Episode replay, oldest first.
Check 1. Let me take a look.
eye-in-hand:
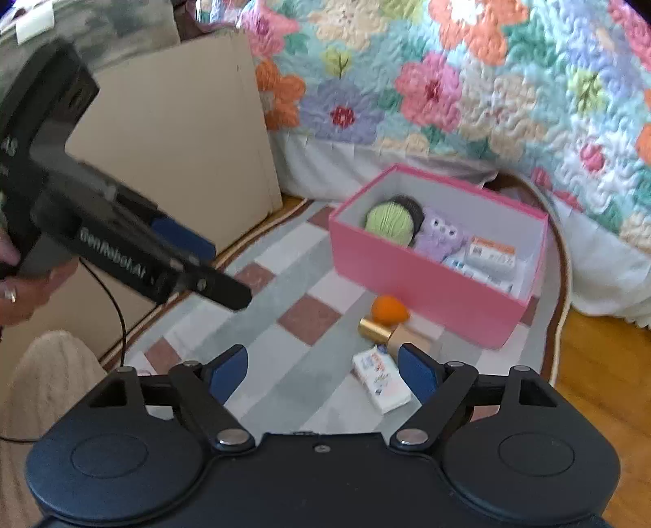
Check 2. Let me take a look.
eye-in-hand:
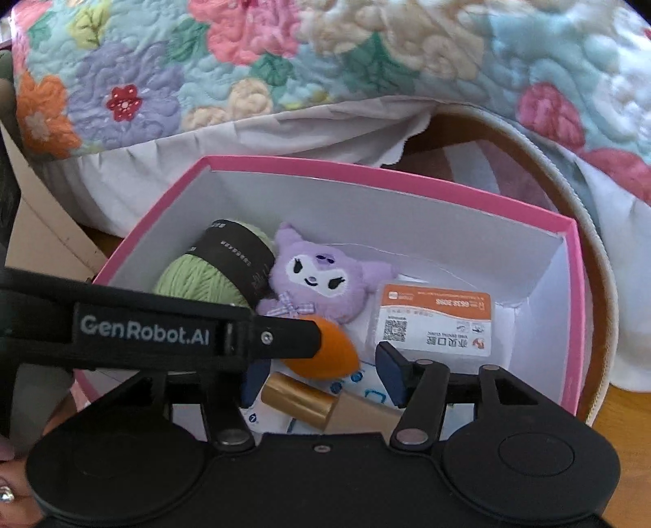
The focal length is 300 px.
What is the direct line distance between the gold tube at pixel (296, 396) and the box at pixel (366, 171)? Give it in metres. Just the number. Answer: 0.144
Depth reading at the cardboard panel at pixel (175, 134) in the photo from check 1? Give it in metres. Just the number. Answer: 0.378
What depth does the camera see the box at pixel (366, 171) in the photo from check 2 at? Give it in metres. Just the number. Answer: 0.175
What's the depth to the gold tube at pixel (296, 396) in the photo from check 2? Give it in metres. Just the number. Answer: 0.174
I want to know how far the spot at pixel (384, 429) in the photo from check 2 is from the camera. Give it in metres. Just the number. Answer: 0.149
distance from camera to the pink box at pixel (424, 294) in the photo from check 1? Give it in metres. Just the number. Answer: 0.376
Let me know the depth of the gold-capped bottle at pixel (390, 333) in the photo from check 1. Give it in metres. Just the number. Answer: 0.366
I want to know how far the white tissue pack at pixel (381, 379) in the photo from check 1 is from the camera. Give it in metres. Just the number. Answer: 0.330
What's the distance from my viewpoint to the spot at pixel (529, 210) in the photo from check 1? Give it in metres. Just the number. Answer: 0.377
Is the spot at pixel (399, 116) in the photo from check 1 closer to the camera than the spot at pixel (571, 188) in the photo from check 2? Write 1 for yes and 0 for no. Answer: 0
